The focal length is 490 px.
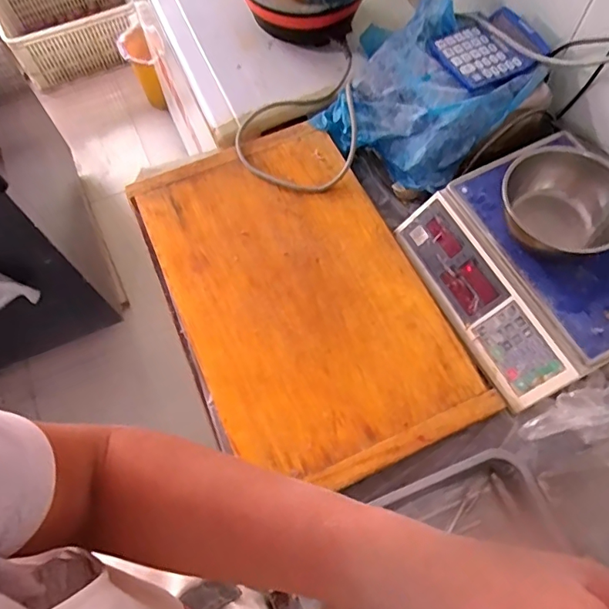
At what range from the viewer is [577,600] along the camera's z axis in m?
0.24

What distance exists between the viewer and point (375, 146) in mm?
827

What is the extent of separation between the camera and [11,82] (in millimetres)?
1806

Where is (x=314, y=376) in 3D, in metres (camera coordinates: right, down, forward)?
(0.015, 0.103, 0.698)

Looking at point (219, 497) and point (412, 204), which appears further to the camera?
point (412, 204)

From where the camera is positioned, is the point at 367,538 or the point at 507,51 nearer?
the point at 367,538

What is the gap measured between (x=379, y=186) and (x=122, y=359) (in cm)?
119.9

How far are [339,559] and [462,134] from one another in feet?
2.15

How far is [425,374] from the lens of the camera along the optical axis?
0.69m

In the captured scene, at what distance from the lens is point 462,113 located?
2.432 ft

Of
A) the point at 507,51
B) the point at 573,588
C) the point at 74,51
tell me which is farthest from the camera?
the point at 74,51

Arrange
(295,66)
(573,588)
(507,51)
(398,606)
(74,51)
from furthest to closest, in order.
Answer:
(74,51) > (295,66) > (507,51) > (398,606) > (573,588)

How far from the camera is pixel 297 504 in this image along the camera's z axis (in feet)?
1.00

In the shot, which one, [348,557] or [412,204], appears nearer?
[348,557]

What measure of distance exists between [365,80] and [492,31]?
0.21 m

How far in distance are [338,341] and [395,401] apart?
0.385ft

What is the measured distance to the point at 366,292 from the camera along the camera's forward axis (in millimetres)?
751

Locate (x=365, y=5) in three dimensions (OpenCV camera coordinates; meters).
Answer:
(0.128, -0.634, 1.036)

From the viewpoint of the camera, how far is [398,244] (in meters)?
0.79

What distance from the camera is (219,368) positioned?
69.0 cm

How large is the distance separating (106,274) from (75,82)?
965mm

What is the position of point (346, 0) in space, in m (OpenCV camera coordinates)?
(0.078, -0.562, 0.905)

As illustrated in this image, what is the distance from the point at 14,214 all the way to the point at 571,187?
1033 mm
